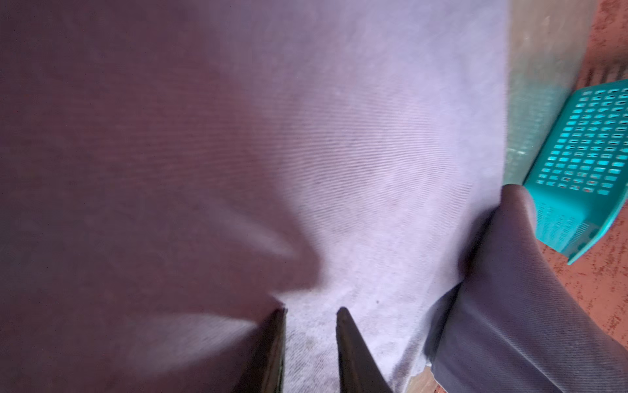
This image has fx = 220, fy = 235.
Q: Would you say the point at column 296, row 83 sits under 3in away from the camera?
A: yes
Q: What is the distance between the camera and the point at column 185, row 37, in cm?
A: 4.8cm
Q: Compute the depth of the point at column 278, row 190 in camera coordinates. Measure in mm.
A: 74mm
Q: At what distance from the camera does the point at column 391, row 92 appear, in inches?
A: 3.1in
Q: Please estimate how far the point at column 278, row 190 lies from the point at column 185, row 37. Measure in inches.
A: 1.7in
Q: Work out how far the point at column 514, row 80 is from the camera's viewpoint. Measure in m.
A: 0.178m
